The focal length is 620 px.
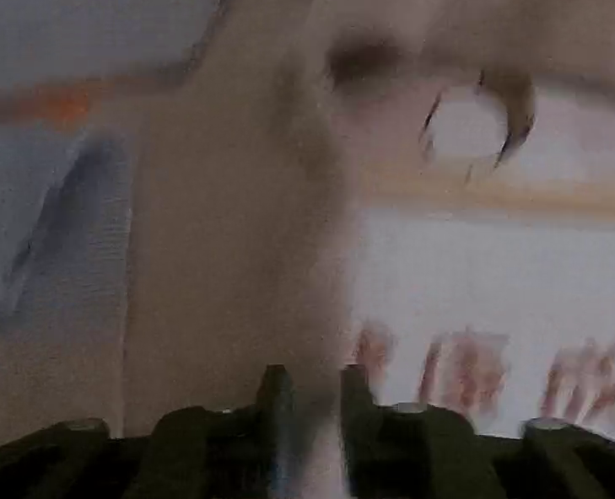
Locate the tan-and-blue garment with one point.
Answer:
(11, 142)

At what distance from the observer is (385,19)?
24.6 cm

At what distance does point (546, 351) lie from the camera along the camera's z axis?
7.10 inches

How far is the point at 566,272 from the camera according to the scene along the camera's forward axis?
0.638 feet

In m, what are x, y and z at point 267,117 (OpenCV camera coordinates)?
(-0.016, -0.052, 0.246)

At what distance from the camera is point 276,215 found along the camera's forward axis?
214 millimetres

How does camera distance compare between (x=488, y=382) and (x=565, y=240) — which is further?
(x=565, y=240)

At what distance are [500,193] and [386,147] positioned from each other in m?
0.048

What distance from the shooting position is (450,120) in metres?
0.242

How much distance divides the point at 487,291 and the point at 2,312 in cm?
16.1

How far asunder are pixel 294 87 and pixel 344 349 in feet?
0.395

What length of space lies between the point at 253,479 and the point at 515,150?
0.584 ft

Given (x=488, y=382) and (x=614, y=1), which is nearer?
(x=488, y=382)

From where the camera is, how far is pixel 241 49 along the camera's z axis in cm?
27.4

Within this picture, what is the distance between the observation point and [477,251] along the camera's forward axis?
20.4 cm

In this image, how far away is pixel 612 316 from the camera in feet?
0.598

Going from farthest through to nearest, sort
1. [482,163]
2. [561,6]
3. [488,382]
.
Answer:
[561,6] → [482,163] → [488,382]

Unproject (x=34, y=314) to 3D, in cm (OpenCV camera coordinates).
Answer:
(-9.1, 2.2, 19.6)
